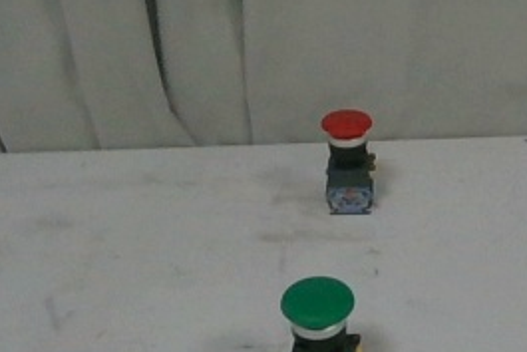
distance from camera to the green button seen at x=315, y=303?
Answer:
0.401 m
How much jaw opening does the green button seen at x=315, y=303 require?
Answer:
0.036 m
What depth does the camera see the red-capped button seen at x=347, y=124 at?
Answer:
0.579 m
